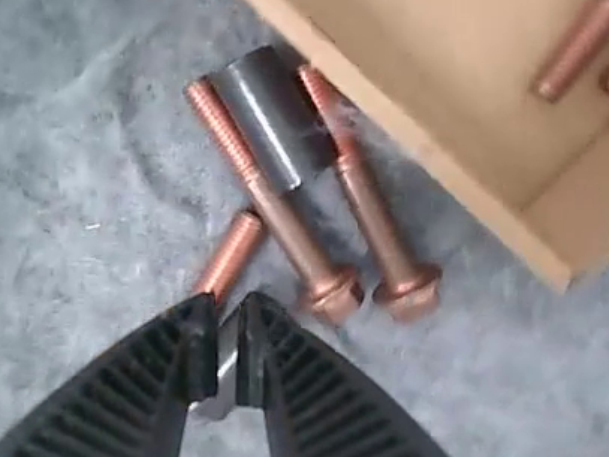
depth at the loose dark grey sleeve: 17.2 cm
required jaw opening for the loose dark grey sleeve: 2.0 cm
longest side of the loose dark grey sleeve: 3.6 cm
